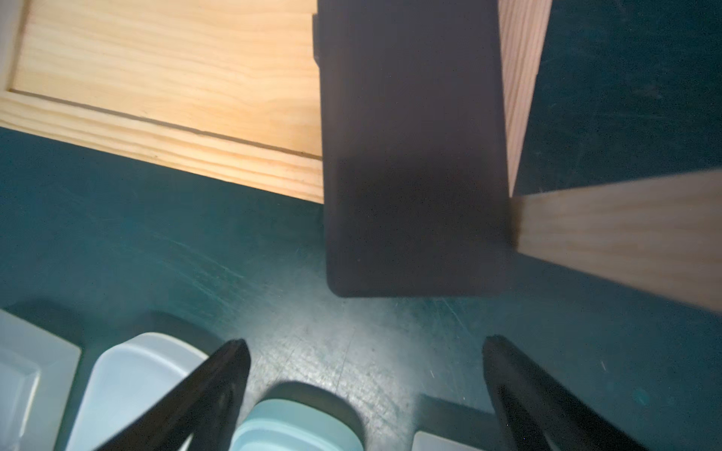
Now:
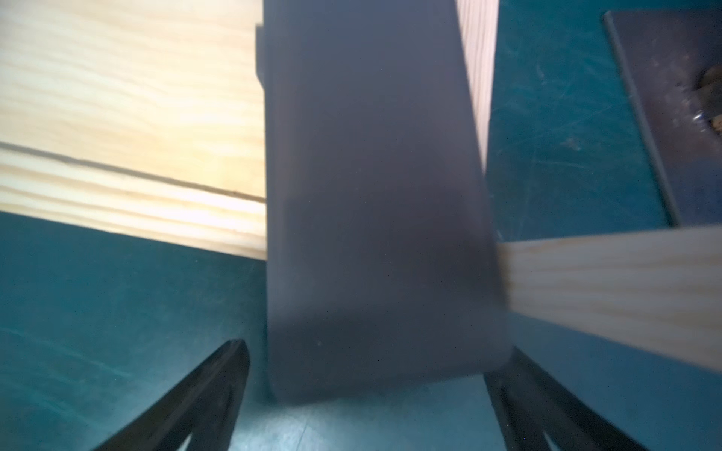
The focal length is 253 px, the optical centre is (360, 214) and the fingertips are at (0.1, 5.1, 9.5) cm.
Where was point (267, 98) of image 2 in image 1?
[322, 74]
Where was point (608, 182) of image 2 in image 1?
[695, 135]
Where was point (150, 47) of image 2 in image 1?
[240, 39]
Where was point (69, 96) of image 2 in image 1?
[192, 84]
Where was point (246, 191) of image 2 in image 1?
[310, 151]
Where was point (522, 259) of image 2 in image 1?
[531, 209]
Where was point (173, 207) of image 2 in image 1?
[261, 163]
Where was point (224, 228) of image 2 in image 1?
[296, 180]
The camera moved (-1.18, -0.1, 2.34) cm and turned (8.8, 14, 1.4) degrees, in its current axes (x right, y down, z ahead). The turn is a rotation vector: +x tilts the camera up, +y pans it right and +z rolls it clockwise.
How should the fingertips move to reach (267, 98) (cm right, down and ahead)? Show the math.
Match in image 1: (322, 74)
Lens distortion: small, but non-square pixels can throw off triangulation
Depth ≈ 9.3 cm
Right of the camera ≈ -3.4 cm
Down from the camera ≈ -3.9 cm
From the fingertips = (right, down, depth) − fingertips = (-3.4, -3.9, 9.3) − (0.1, 5.1, 9.5) = (-3.5, -9.0, -0.2) cm
Would the fingertips close on that exact spot? no
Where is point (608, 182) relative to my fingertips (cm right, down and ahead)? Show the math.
Match in image 1: (695, 135)
Lens distortion: small
With the camera's turn undone = (695, 135) rotated by (-8.8, -14, -1.4) degrees = (557, 183)
Shift in x = 557 − 608 = -51 px
Pixels from centre = 557 − 360 = 197 px
Depth = (focal length × move right − pixels from centre × move ahead) ÷ shift = (253 × (-1.18) − 197 × 2.34) ÷ (-51) = (-298.54 − 460.98) ÷ (-51) = -759.52 ÷ (-51) = 14.9 cm
Right of the camera ≈ 14.6 cm
Down from the camera ≈ -1.7 cm
From the fingertips = (right, down, depth) − fingertips = (14.6, -1.7, 14.9) − (0.1, 5.1, 9.5) = (14.5, -6.8, 5.4) cm
Would the fingertips close on that exact spot? no
